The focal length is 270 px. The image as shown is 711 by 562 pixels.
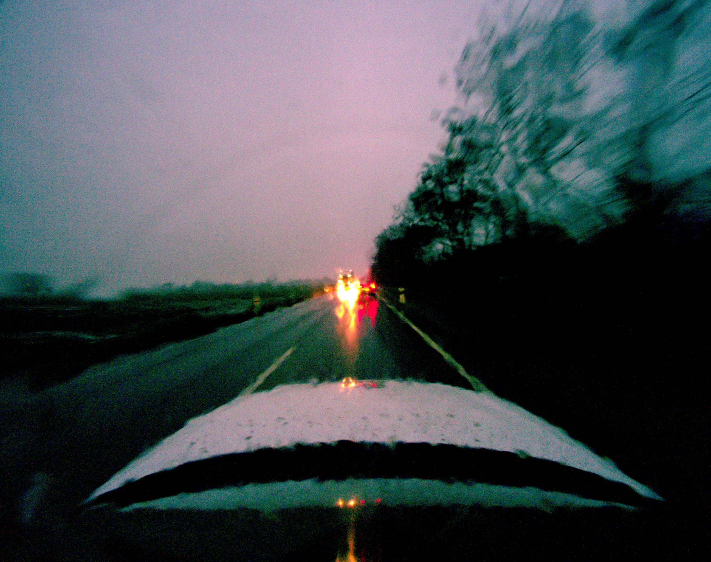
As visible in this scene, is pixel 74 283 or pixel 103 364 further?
pixel 74 283

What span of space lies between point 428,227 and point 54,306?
21.3m

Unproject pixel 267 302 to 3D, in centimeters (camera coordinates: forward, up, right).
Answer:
(1861, -161, -654)

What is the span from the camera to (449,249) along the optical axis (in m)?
27.8

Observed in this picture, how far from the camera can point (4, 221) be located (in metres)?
7.00

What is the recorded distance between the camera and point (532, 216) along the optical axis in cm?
1314

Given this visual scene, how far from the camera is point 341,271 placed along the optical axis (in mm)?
59510

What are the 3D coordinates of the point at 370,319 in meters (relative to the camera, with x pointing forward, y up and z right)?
(22.76, -3.34, 0.85)

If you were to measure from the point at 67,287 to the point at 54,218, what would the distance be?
1946mm

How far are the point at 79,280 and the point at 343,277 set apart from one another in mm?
49179

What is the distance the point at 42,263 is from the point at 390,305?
47.4 feet

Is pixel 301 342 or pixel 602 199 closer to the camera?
pixel 301 342

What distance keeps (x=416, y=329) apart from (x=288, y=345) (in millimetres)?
4022

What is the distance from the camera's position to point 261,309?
18231 millimetres

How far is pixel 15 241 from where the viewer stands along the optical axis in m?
7.16

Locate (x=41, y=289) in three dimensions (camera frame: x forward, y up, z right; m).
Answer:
(7.51, -0.27, -9.00)

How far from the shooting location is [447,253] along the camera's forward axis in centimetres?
2423

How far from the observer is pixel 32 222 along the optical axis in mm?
7327

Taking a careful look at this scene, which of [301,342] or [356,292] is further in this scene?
[356,292]

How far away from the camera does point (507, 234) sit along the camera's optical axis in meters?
12.8

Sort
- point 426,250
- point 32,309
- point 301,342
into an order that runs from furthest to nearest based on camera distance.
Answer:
point 426,250 > point 32,309 > point 301,342

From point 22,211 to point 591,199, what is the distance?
66.2 feet

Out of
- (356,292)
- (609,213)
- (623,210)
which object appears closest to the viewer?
(623,210)
